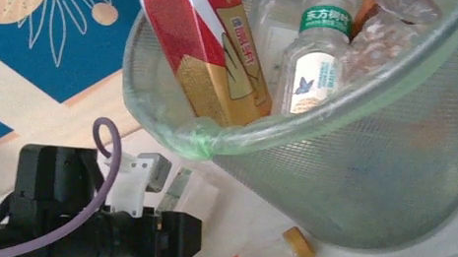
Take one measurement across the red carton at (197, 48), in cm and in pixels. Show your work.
True span ≈ 7.0 cm
Edges: (166, 58), (250, 33)
Span in pixels = √((250 − 166)² + (58 − 33)²) = 88 px
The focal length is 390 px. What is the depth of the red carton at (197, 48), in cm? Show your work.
Distance from the camera = focal length × true span ÷ span in pixels = 390 × 7.0 ÷ 88 = 31.0 cm
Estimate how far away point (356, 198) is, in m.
0.28
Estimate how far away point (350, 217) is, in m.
0.32
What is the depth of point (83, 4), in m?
0.52
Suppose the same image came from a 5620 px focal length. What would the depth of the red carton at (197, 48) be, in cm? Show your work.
Distance from the camera = focal length × true span ÷ span in pixels = 5620 × 7.0 ÷ 88 = 447.0 cm
